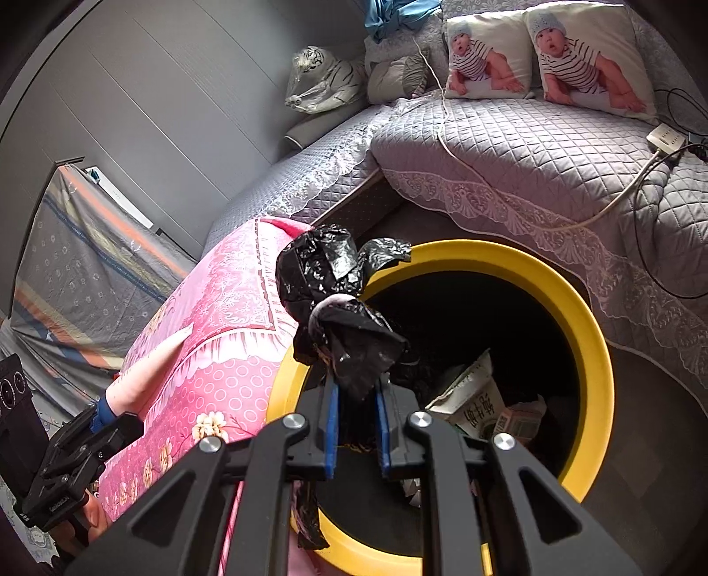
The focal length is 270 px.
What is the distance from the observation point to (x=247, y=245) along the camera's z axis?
1.732 ft

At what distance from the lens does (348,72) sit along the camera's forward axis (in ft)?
4.344

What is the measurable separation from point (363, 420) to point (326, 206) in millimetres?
1035

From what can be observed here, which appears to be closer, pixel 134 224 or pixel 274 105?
pixel 134 224

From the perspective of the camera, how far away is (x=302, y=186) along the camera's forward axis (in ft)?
3.267

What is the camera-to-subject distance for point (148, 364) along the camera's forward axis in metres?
0.123

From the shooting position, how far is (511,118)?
494mm

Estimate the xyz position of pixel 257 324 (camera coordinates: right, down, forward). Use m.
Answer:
(-0.132, 0.031, 0.357)

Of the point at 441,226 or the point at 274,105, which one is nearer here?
the point at 441,226

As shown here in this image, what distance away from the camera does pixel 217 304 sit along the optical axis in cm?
38.2

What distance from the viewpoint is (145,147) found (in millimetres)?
1251

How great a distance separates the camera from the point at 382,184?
1074mm

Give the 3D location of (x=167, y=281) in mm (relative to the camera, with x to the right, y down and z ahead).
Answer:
(-1122, -122, 1351)

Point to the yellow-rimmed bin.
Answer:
(593,354)

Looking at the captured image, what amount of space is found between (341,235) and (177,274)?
163.7 cm

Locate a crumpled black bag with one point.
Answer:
(338, 305)

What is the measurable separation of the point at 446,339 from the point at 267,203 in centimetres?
98.3

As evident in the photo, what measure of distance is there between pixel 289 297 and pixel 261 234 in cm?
50.5

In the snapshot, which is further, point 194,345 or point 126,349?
point 126,349
